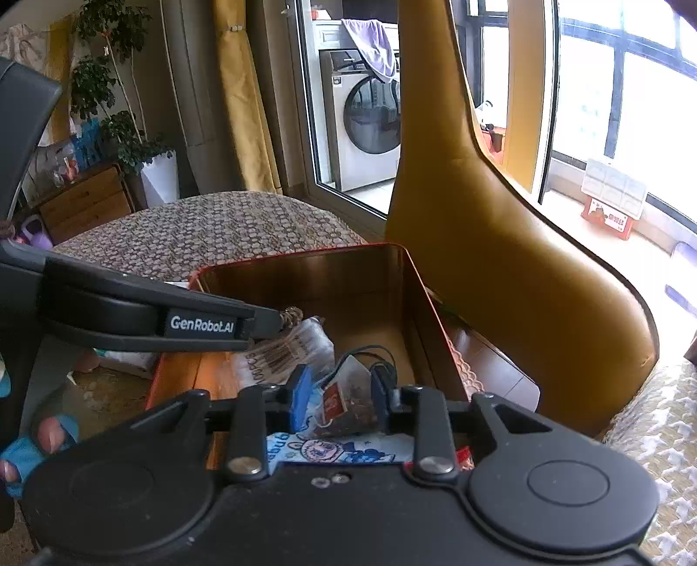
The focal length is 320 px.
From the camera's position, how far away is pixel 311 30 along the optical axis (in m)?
1.112

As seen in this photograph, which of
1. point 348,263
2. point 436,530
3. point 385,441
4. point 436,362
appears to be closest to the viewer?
point 436,530

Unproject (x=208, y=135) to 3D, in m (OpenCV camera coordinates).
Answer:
(-0.693, -0.829, 1.415)

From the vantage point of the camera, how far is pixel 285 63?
1183 mm

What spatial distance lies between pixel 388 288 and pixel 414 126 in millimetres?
441

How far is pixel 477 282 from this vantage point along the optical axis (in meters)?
0.529

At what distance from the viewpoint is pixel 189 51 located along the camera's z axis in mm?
1090

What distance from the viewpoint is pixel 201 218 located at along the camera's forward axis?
1.628ft

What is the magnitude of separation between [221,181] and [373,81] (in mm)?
985

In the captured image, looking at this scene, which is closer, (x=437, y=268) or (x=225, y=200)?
(x=225, y=200)

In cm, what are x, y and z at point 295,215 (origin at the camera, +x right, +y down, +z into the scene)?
(-6.9, -11.9, 46.1)

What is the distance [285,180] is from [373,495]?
1.686m

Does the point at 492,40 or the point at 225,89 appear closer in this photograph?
the point at 225,89

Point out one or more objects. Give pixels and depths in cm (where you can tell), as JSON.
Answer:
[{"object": "pyramid tea bag", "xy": [348, 402], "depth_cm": 17.6}, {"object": "scrunchie", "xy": [292, 314], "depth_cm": 24.5}, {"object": "thin black cord", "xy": [374, 352]}]

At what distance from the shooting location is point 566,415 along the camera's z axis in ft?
1.293

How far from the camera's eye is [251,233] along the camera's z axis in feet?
1.428

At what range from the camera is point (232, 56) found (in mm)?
1106

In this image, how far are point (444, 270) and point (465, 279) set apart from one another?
5.3cm
